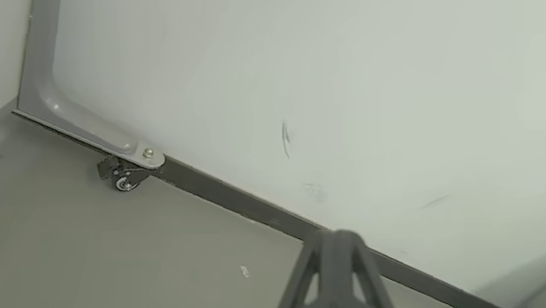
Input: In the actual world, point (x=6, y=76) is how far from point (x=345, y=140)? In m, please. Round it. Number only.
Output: 0.42
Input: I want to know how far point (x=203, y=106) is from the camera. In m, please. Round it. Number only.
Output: 0.66
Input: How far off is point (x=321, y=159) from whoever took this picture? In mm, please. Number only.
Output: 676
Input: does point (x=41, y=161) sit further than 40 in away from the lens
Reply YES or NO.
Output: NO
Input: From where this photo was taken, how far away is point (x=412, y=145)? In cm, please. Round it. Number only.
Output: 63
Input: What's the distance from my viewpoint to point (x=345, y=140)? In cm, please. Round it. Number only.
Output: 65
